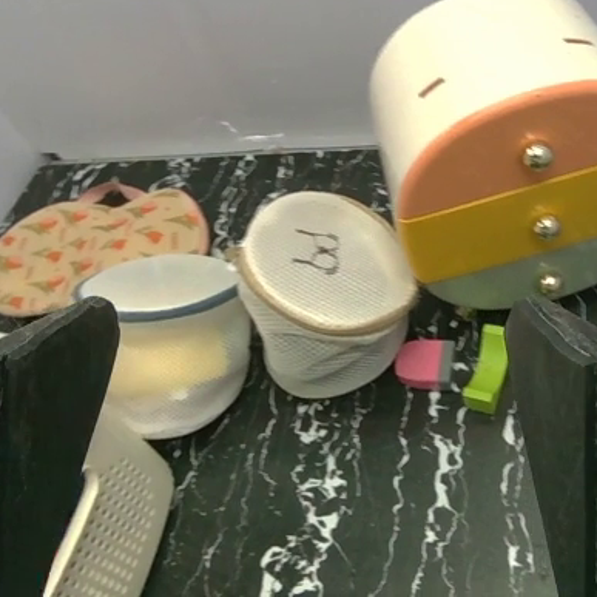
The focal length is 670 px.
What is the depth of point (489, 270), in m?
0.570
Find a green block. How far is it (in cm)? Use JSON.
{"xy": [478, 395], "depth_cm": 57.4}
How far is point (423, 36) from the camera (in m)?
0.557
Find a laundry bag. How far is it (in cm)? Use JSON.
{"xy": [329, 289], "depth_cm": 54.7}
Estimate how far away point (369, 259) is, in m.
0.584
